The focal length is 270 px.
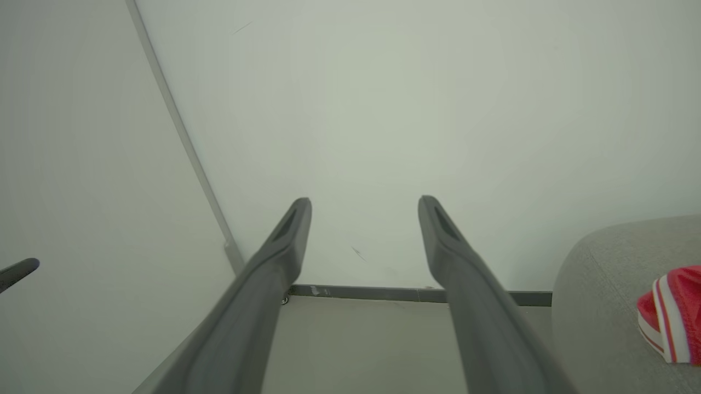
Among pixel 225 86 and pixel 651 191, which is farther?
pixel 225 86

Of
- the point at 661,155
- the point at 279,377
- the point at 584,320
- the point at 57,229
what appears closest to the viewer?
the point at 584,320

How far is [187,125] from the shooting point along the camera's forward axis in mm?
846

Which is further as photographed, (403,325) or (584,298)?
(403,325)

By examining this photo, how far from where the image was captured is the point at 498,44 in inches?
19.47

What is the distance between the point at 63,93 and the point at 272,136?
0.469m

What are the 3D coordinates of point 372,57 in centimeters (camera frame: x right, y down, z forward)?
(4.2, -34.4, 58.1)

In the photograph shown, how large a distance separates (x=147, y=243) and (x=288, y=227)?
0.835 meters

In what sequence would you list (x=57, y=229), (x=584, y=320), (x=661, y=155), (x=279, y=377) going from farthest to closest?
(x=279, y=377) → (x=57, y=229) → (x=661, y=155) → (x=584, y=320)

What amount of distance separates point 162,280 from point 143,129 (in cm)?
42.8

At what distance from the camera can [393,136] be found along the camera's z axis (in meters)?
0.643

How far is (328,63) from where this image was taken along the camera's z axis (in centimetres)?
61.6

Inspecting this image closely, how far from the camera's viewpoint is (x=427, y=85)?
1.867 ft

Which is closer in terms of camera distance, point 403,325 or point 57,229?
point 57,229

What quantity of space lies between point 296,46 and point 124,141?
1.686ft

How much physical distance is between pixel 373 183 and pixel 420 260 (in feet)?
0.858

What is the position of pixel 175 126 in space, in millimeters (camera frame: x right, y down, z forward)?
(-550, -287, 838)

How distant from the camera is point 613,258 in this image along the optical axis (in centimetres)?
35.3

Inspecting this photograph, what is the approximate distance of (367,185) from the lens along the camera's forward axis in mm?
726

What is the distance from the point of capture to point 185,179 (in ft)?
2.816

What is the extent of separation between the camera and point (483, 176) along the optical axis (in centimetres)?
61.6

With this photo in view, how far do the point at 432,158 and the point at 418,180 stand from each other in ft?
0.211

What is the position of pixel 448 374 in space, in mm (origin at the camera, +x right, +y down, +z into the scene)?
(221, 358, 623)
